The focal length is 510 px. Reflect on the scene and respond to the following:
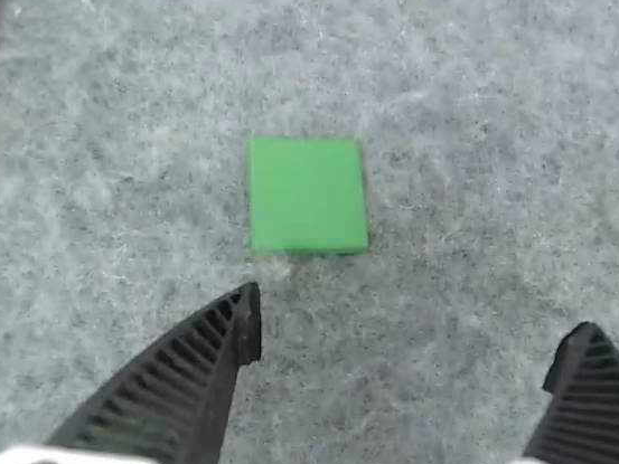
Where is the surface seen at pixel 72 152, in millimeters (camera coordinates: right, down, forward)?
(-73, -24, 153)

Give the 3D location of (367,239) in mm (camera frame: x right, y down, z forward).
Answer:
(19, 3, 168)

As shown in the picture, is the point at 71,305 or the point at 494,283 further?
the point at 494,283

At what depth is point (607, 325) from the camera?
0.18 m

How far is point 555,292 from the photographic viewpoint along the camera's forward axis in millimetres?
178

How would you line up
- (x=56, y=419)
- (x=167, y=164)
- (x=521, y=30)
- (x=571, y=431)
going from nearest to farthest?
(x=571, y=431), (x=56, y=419), (x=167, y=164), (x=521, y=30)

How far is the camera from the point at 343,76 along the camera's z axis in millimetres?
180

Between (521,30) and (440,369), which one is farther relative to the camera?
(521,30)

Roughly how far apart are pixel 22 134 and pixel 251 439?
114 millimetres

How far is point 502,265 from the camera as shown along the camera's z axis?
0.18m

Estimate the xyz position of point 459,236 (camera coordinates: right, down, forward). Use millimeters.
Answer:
(51, 1, 175)

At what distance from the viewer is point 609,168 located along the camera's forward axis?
0.637ft

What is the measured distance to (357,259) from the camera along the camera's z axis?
0.17 m

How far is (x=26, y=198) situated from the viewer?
0.484 feet

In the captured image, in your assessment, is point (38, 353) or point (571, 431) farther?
point (38, 353)

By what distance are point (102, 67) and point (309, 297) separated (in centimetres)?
10.0

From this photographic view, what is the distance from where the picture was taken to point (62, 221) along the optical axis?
14.8 centimetres

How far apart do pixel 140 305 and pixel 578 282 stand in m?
0.14

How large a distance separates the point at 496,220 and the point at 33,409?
0.15m

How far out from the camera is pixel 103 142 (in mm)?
156

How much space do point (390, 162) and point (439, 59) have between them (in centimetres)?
4.7

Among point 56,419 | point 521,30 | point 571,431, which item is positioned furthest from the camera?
point 521,30

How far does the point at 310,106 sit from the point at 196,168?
0.149ft
